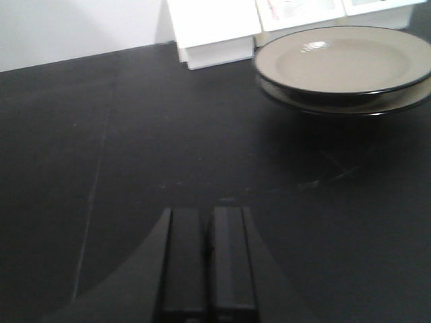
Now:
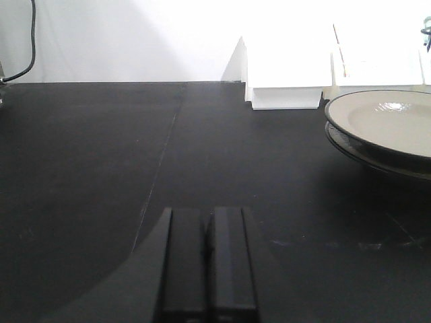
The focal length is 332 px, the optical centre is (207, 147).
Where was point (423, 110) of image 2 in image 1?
[345, 44]
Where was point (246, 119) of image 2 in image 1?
[184, 81]
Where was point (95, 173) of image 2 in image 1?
[36, 168]
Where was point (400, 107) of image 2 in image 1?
[324, 44]
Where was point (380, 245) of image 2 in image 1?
[316, 182]
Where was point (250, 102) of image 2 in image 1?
[185, 63]
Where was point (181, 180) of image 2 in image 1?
[126, 158]
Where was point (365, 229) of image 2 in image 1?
[302, 169]
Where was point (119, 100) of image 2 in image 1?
[48, 84]
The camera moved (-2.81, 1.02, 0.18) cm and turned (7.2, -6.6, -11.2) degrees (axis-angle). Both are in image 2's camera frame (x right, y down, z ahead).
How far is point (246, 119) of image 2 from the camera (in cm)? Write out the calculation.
In image 1: (184, 81)
Lens distortion: small
Without the rotation = (184, 81) rotated by (-7.2, 6.6, 11.2) degrees = (231, 124)
Disparity in x = 231 - 246 = -15 px
Pixels from centre = 231 - 207 = 24 px
Depth = (focal length × move right - pixels from centre × move ahead) / disparity = (332 × (-2.81) - 24 × 0.18) / (-15) = (-932.92 - 4.32) / (-15) = -937.24 / (-15) = 62.5 cm
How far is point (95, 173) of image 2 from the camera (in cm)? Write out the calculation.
In image 1: (36, 168)
Lens distortion: small
Without the rotation = (36, 168) rotated by (-7.2, 6.6, 11.2) degrees = (76, 179)
Disparity in x = 76 - 95 = -19 px
Pixels from centre = 76 - 207 = -131 px
Depth = (focal length × move right - pixels from centre × move ahead) / disparity = (332 × (-2.81) - (-131) × 0.18) / (-19) = (-932.92 - (-23.58)) / (-19) = -909.34 / (-19) = 47.9 cm
